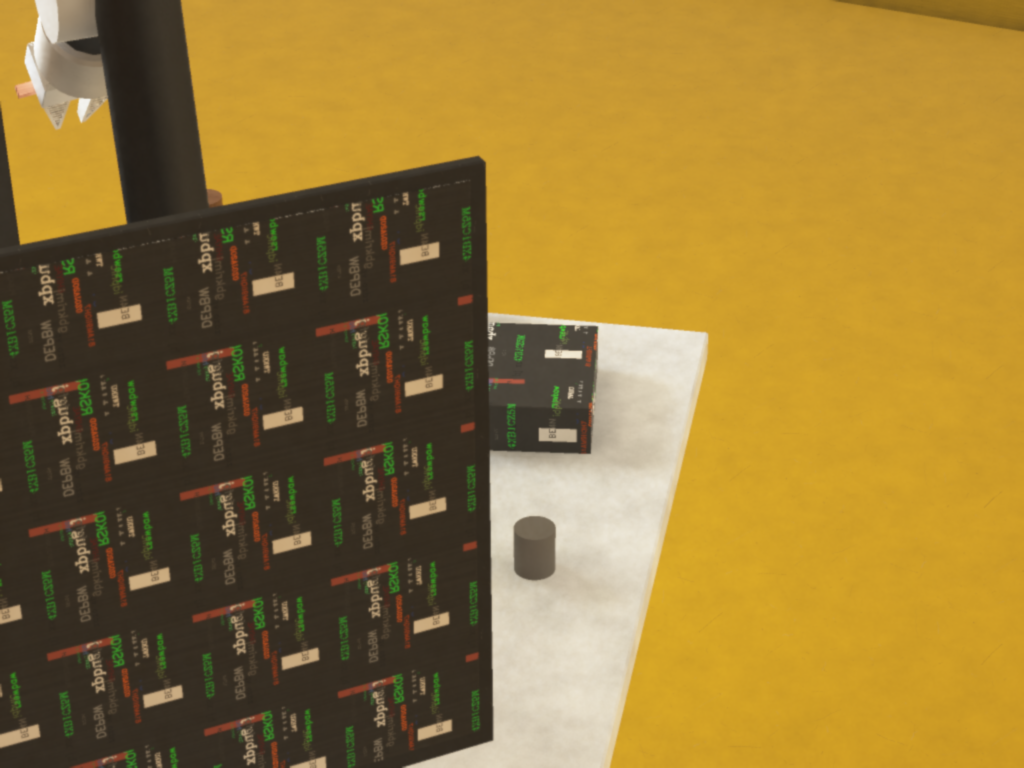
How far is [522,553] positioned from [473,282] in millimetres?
559

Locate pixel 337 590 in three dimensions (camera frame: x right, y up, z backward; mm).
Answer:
(-96, -114, -1181)

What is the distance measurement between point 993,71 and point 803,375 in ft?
4.176

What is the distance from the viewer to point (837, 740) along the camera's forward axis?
250.5 centimetres

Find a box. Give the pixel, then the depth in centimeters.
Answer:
(542,387), 182.0 centimeters

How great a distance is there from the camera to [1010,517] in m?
2.896

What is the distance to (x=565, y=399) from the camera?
180.3 centimetres

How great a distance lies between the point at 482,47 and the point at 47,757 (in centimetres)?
331.4

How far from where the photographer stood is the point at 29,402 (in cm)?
104.6

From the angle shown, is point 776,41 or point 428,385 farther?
point 776,41

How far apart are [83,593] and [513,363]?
2.578 ft

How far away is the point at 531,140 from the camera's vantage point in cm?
395.3

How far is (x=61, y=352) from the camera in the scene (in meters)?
1.040

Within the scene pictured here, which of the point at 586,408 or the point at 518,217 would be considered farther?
the point at 518,217

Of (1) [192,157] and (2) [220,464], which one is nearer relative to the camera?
(2) [220,464]

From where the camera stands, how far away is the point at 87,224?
3.668 m

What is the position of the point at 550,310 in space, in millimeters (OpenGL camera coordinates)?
(61, 117, -3398)

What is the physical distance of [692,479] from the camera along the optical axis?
298.0 cm
